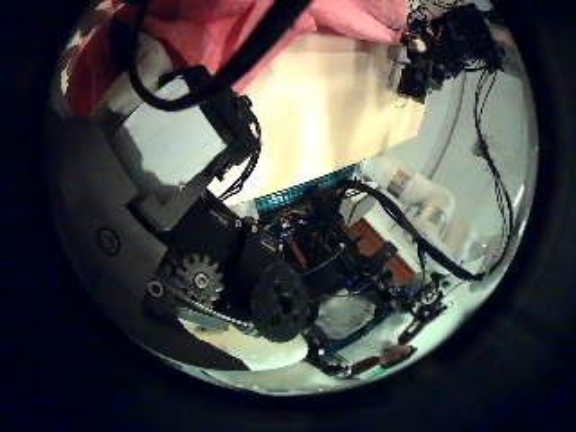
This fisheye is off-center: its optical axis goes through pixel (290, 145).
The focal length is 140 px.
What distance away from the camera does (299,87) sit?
0.579 feet

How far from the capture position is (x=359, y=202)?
102.4cm

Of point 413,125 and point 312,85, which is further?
point 413,125

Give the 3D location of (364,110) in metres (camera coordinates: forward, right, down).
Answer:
(0.254, 0.152, -0.072)

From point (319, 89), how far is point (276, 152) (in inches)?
4.52

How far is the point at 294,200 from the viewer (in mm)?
367

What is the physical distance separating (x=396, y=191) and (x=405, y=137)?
265 mm

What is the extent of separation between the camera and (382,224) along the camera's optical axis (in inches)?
47.42

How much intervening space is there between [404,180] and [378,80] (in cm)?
26.3

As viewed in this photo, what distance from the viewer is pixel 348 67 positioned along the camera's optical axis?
0.630 feet

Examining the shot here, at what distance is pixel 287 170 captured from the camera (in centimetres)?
23.6

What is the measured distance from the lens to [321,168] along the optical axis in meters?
0.274

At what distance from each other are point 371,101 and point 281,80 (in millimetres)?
203

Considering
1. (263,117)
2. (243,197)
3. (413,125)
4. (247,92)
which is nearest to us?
(247,92)

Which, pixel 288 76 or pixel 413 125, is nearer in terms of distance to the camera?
pixel 288 76

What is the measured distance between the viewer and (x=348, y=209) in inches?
43.38

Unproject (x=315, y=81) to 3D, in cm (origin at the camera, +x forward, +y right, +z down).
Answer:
(18.2, 3.7, -9.1)

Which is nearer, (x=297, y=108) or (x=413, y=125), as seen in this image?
(x=297, y=108)

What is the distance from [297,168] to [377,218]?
163.3cm

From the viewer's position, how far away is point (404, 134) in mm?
409

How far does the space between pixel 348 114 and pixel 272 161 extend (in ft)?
0.527

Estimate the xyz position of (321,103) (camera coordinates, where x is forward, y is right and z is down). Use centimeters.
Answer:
(20.3, 4.8, -6.5)

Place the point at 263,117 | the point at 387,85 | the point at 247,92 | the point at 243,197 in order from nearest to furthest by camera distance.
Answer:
the point at 247,92 < the point at 263,117 < the point at 243,197 < the point at 387,85
